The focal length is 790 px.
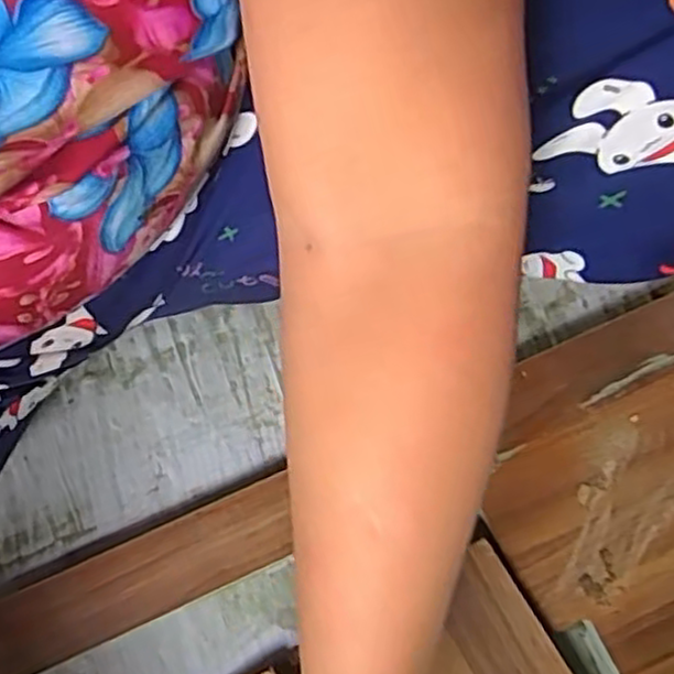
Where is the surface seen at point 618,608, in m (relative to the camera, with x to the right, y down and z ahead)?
(0.168, 0.163, 0.478)

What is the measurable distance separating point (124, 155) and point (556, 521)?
34.7 centimetres

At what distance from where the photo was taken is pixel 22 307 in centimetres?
29.7

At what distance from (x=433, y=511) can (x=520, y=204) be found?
0.094 m

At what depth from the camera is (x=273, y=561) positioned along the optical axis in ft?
1.586

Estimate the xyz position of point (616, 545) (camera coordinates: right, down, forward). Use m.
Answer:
(0.170, 0.129, 0.490)

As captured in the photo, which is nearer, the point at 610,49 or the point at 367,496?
the point at 367,496

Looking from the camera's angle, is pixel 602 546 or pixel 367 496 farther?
pixel 602 546

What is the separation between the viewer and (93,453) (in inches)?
20.09

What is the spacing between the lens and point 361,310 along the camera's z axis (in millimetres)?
235

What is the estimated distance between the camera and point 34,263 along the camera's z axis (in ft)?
0.949

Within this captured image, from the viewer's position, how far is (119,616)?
0.474 metres

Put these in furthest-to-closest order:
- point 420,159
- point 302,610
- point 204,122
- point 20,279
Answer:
point 204,122 → point 20,279 → point 302,610 → point 420,159

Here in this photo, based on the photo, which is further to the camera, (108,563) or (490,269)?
(108,563)

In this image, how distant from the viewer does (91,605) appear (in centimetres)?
47.6

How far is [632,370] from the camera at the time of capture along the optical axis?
527 mm

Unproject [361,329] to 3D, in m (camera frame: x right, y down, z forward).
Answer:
(0.007, -0.002, 0.236)

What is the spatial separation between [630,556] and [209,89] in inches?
14.51

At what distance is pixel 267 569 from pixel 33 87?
1.151 feet

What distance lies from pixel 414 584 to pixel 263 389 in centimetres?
30.3

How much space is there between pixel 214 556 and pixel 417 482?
0.281 meters

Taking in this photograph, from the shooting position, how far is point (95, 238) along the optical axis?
0.298 m

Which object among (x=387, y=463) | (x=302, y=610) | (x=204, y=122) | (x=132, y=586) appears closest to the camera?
(x=387, y=463)
